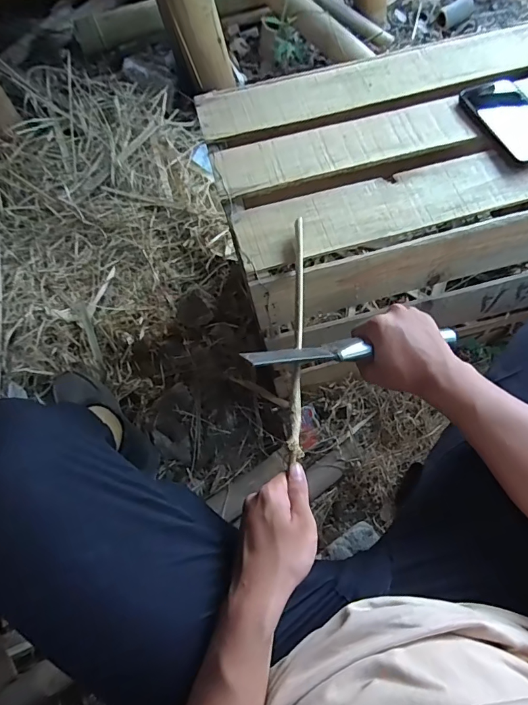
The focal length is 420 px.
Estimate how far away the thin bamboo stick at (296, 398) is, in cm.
45.3
